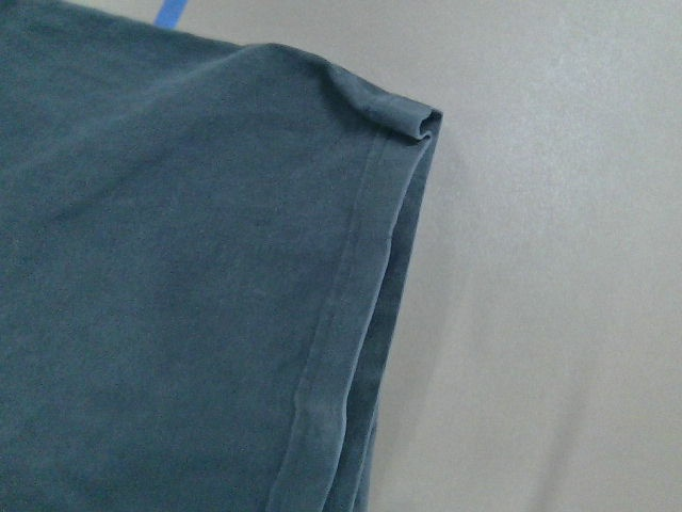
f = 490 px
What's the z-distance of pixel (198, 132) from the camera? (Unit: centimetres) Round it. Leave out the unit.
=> 21
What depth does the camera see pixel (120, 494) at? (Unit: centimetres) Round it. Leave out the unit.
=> 20
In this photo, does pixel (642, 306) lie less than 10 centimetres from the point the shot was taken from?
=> no
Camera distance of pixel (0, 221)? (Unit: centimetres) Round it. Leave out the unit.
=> 20
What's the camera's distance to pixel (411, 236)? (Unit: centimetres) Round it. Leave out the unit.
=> 20
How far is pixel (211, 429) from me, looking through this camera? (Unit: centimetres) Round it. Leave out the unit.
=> 20
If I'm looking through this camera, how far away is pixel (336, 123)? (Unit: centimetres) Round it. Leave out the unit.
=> 22
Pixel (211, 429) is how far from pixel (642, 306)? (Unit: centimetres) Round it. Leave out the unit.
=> 19
